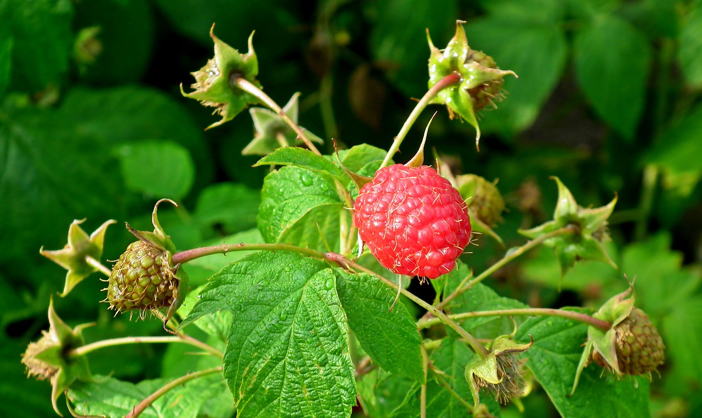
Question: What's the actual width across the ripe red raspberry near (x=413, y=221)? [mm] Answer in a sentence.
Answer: The true width of the ripe red raspberry near (x=413, y=221) is 18 millimeters.

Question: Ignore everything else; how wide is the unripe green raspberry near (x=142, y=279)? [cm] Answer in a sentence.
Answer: The true width of the unripe green raspberry near (x=142, y=279) is 1.2 centimeters.

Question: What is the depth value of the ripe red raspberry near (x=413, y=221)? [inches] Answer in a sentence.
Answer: The z-distance from the camera to the ripe red raspberry near (x=413, y=221) is 5.8 inches.

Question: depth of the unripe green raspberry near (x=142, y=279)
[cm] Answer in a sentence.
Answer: The depth of the unripe green raspberry near (x=142, y=279) is 14.3 centimeters.

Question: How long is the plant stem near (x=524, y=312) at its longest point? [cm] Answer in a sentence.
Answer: The maximum extent of the plant stem near (x=524, y=312) is roughly 3.3 centimeters.

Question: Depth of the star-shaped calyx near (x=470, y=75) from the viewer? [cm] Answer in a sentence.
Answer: The star-shaped calyx near (x=470, y=75) appears at a camera distance of 16.3 centimeters.

